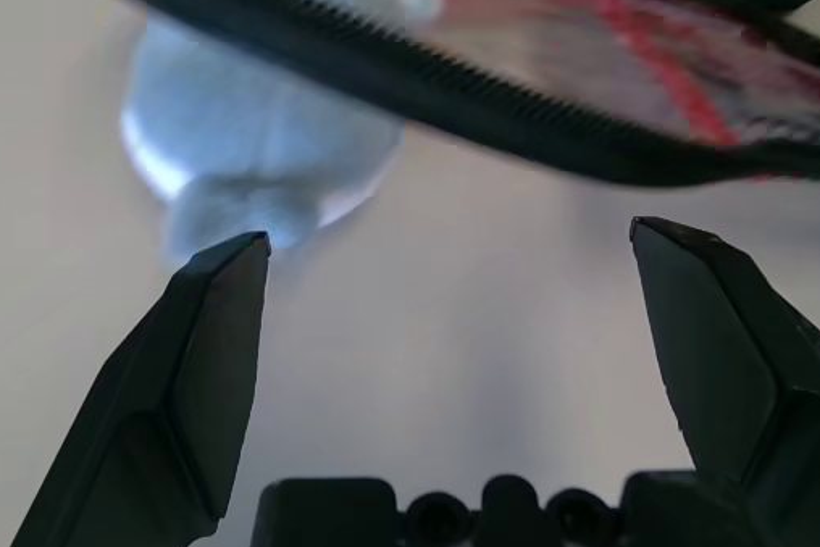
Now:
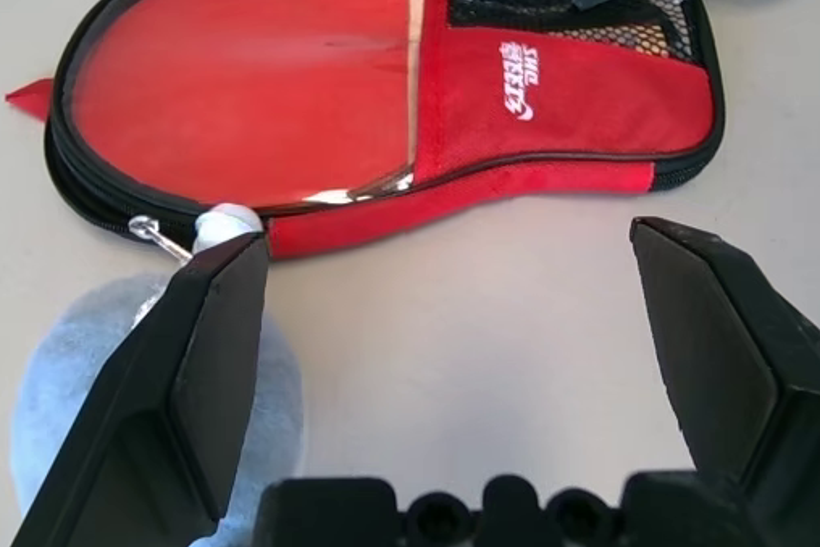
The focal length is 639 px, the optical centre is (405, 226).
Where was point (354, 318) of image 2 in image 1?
hidden
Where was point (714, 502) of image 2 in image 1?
on the gripper
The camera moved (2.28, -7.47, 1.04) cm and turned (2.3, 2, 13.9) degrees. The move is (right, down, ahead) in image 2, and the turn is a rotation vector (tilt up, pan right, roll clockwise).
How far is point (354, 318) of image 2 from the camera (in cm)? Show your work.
In image 1: hidden, so can't triangulate
Depth by eye ~ 22.5 cm
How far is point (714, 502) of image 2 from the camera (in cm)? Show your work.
In image 1: it moves with the camera, so can't triangulate
Depth by eye ~ 6.2 cm
